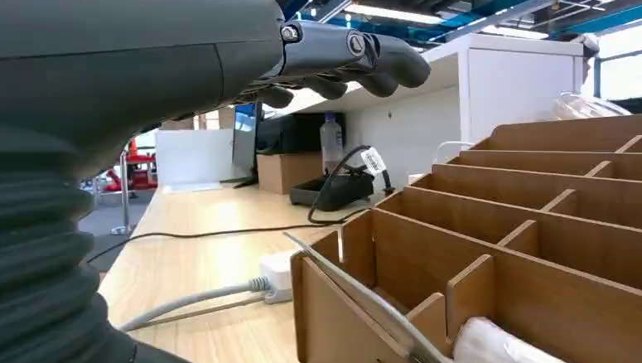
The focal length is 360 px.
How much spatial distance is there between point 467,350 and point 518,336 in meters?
0.019

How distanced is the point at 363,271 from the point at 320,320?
0.053 meters

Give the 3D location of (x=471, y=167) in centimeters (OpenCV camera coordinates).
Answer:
(8.5, -0.8, 20.1)

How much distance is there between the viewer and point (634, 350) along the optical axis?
0.090 m

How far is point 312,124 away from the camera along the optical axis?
3.340 feet

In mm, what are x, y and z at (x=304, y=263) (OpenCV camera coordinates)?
(-9, 44, 195)

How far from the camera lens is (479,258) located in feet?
0.430

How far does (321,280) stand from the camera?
169mm

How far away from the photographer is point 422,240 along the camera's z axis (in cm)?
17.2

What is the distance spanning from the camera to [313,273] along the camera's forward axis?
181 mm

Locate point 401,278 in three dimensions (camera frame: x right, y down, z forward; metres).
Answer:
(0.044, 0.053, 0.196)

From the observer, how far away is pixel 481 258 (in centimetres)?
13.1

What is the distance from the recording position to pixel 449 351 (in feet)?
0.414

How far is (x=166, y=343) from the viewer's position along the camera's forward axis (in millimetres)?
251
